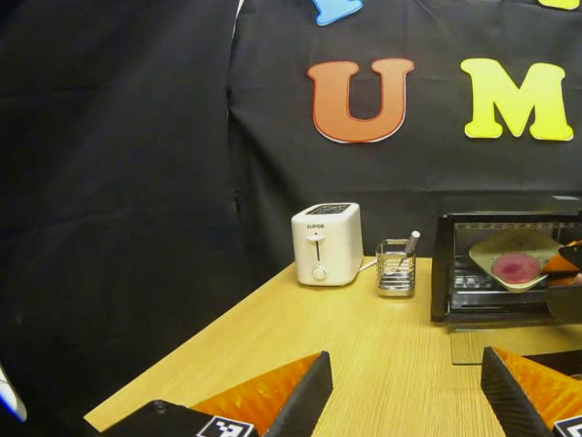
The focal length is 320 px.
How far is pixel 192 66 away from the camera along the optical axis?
77.8 centimetres

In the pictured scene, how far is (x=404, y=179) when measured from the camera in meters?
0.779

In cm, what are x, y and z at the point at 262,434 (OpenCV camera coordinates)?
(-1.7, 7.4, 7.6)

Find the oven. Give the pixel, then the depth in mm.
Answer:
(445,269), 378 mm

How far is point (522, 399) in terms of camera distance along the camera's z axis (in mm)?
67

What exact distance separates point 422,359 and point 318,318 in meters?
0.189

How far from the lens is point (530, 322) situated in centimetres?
32.7

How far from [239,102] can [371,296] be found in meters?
0.739

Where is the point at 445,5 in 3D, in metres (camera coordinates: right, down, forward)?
(0.387, -0.773, 0.673)

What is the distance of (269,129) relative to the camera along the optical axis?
0.897 meters

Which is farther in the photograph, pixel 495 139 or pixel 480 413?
pixel 495 139

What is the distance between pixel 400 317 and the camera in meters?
0.440

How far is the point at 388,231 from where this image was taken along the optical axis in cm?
80.8

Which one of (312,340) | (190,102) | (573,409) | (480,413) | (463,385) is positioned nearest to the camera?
(573,409)

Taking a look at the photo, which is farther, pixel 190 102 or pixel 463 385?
pixel 190 102

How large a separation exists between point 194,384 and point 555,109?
105.4cm

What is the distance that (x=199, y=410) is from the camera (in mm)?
90

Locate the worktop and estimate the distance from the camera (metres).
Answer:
(392, 415), 0.238 metres

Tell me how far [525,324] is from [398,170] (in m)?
0.562
